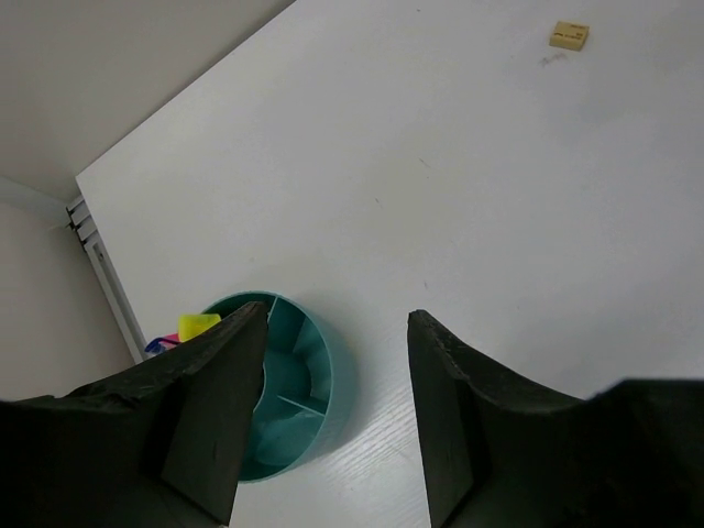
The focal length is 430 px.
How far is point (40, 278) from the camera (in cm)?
50.3
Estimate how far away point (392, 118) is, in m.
0.486
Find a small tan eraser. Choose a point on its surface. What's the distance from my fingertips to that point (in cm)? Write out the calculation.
Where the fingertips would meet: at (334, 316), depth ≈ 14.9 cm
Small tan eraser: at (568, 35), depth ≈ 44.4 cm
Forward = object depth - fingertip depth = 44.4 - 14.9 = 29.5 cm
Right of the fingertips ≈ 23.1 cm
Down from the fingertips ≈ -25.8 cm
Total distance = sqrt(forward^2 + right^2 + down^2) = sqrt(29.5^2 + 23.1^2 + (-25.8)^2) = 45.5 cm
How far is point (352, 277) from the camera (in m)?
0.444
